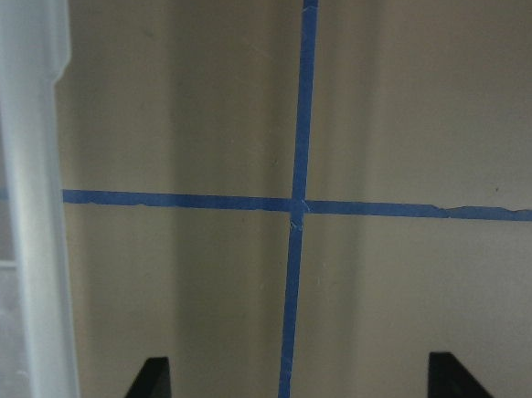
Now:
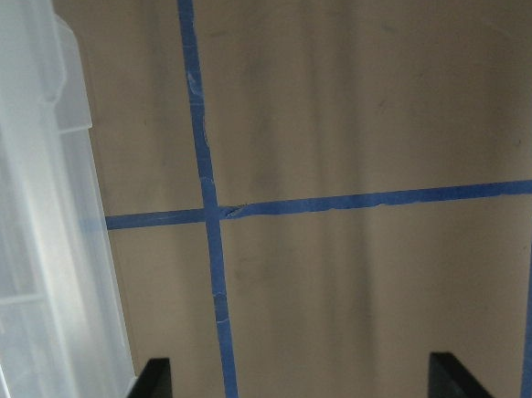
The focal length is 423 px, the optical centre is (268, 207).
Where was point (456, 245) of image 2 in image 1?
[214, 252]
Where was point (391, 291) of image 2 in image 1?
[150, 290]
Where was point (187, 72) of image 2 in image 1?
out of view
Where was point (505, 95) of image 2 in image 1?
[263, 114]
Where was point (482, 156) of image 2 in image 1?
[240, 170]
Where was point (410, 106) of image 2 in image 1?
[170, 112]
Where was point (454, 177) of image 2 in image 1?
[213, 187]
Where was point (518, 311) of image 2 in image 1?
[275, 323]
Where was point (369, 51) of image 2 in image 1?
[129, 53]
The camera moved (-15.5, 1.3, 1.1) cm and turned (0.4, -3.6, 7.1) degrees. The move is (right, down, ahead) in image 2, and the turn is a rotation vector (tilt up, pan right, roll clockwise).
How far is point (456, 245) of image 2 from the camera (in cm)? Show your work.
Match in image 1: (214, 252)
Lens distortion: small
Corrected for the turn = (214, 252) rotated by (-0.4, 3.6, -7.1) degrees = (247, 259)
Disparity in x = 247 − 456 = -209 px
Pixels from centre = 247 − 268 = -21 px
Depth = (focal length × move right − pixels from centre × move ahead) / disparity = (423 × (-15.5) − (-21) × 1.1) / (-209) = (-6556.5 − (-23.1)) / (-209) = -6533.4 / (-209) = 31.3 cm
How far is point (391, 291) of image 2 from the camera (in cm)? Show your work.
Match in image 1: (150, 290)
Lens distortion: small
Corrected for the turn = (150, 290) rotated by (-0.4, 3.6, -7.1) degrees = (189, 304)
Disparity in x = 189 − 391 = -202 px
Pixels from centre = 189 − 268 = -79 px
Depth = (focal length × move right − pixels from centre × move ahead) / disparity = (423 × (-15.5) − (-79) × 1.1) / (-202) = (-6556.5 − (-86.9)) / (-202) = -6469.6 / (-202) = 32.0 cm
